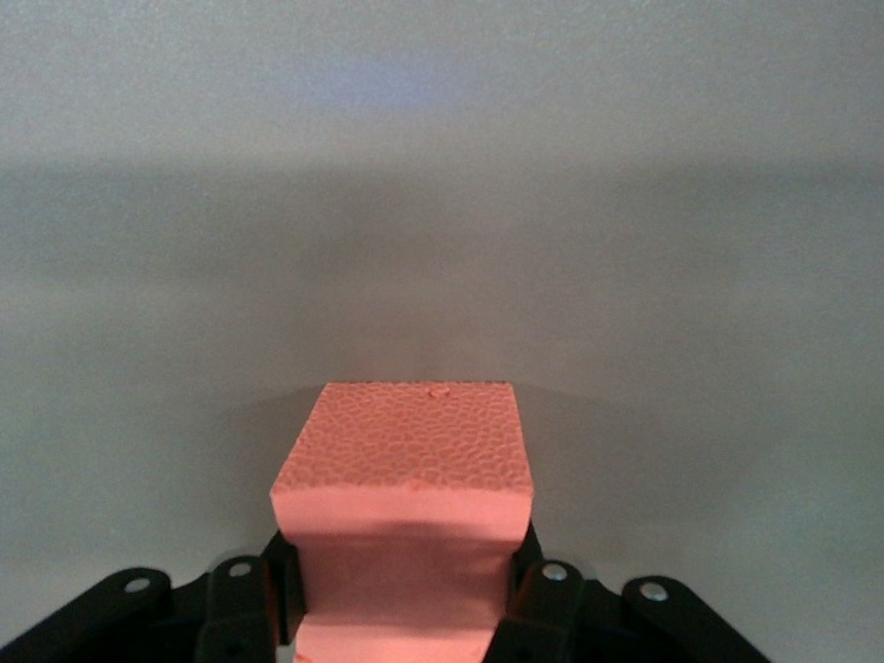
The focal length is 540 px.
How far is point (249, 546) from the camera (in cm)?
20.2
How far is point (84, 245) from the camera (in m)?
0.150
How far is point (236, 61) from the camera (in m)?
0.130
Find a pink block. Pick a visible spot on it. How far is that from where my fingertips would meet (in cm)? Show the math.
Where the fingertips would meet: pixel (412, 539), depth: about 16.4 cm
Pink block: pixel (401, 496), depth: about 12.2 cm
Ahead = object depth - fingertip depth = 12.2 - 16.4 = -4.2 cm
Right of the fingertips: about 0.0 cm
Down from the fingertips: about -2.6 cm
Straight-line distance = sqrt(ahead^2 + right^2 + down^2) = sqrt((-4.2)^2 + 0.0^2 + (-2.6)^2) = 4.9 cm
